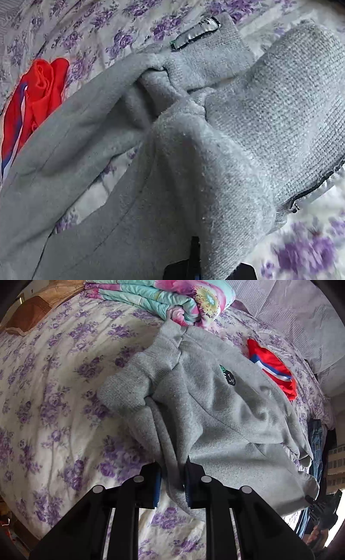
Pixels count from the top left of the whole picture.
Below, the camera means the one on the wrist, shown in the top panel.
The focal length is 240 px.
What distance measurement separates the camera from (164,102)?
181 mm

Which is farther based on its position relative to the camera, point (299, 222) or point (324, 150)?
point (299, 222)

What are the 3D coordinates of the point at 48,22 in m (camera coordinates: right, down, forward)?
(-0.259, -0.249, 0.415)

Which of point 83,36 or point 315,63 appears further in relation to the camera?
point 83,36

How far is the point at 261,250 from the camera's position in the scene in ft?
0.48

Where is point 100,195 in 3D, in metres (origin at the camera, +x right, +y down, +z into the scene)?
(-0.078, 0.056, 0.249)

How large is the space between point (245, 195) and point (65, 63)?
0.41 meters

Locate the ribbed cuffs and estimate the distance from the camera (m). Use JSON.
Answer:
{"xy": [307, 98], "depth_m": 0.083}

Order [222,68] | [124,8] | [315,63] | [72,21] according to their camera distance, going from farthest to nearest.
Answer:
[72,21] > [124,8] > [222,68] > [315,63]

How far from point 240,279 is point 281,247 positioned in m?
0.08

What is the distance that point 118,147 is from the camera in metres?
0.23

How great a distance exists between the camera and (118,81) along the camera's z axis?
0.19 m

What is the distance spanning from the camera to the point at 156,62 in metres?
0.18

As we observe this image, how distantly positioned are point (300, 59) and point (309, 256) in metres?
0.12

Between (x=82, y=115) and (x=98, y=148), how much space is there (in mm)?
37

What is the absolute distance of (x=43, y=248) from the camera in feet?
0.85

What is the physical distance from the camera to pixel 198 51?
18.1cm

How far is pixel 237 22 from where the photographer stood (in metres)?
0.22
